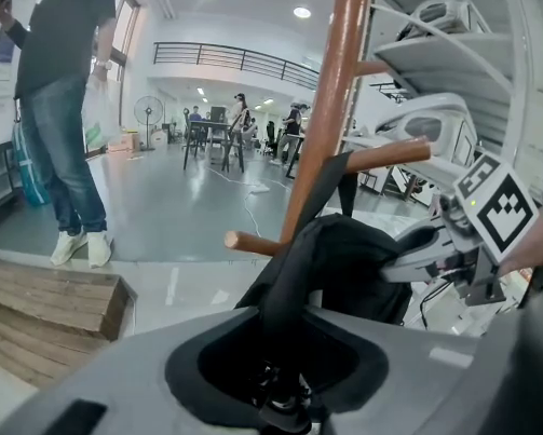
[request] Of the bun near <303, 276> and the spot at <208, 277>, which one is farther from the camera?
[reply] Bun not visible
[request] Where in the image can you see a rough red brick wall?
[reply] Not visible
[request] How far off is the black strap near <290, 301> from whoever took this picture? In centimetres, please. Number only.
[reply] 9.3
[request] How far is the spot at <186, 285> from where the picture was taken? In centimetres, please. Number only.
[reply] 74.5
